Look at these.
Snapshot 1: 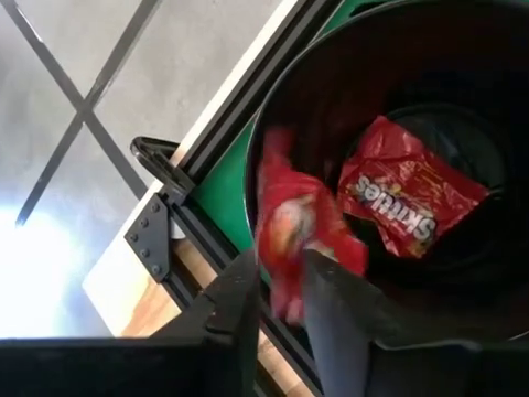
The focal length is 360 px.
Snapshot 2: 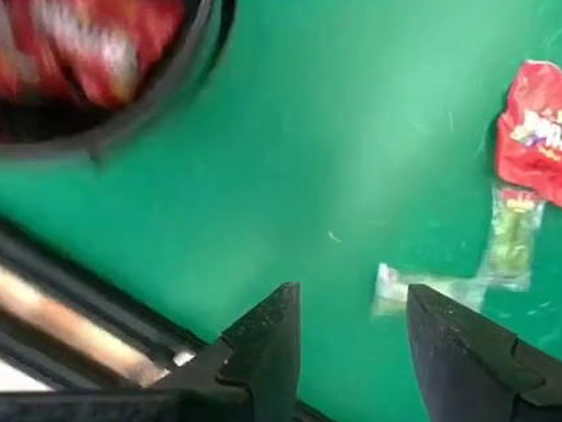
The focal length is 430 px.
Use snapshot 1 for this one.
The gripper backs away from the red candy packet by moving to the left.
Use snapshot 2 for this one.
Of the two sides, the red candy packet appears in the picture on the right.
